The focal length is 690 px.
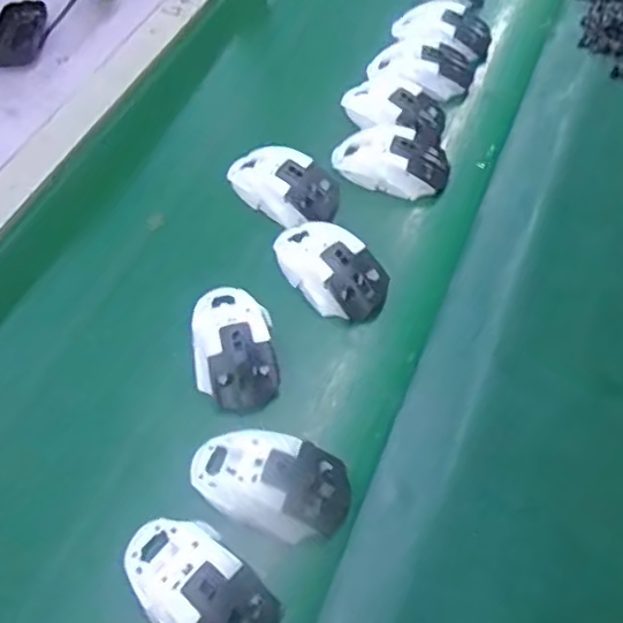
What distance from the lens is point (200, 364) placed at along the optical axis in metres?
0.57

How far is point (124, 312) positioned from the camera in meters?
0.60

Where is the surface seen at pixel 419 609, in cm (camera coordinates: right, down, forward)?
(7.3, 20.0, 48.0)

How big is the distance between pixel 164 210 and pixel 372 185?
209 mm

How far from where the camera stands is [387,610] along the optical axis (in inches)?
18.85

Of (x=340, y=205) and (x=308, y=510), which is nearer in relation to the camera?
(x=308, y=510)

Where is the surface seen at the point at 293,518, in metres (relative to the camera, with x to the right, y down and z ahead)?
(-0.014, 0.148, 0.505)

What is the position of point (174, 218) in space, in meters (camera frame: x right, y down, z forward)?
(-0.135, -0.092, 0.670)

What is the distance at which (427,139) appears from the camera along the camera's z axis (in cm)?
68.8

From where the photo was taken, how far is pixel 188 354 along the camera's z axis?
574mm

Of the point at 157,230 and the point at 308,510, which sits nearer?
the point at 308,510

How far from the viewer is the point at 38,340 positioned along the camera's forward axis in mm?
579

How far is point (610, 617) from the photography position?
47.5 centimetres

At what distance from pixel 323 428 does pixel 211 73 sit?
0.45 meters

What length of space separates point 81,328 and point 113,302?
0.04 m

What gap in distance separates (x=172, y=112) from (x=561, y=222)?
430mm

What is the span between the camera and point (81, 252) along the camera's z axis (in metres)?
0.64

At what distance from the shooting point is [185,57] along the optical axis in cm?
78.9

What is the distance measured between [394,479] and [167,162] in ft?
1.34

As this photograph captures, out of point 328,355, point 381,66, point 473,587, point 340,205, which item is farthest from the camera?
point 381,66

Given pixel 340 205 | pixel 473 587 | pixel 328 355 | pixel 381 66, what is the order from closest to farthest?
1. pixel 473 587
2. pixel 328 355
3. pixel 340 205
4. pixel 381 66

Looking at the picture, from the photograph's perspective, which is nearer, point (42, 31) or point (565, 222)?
point (565, 222)
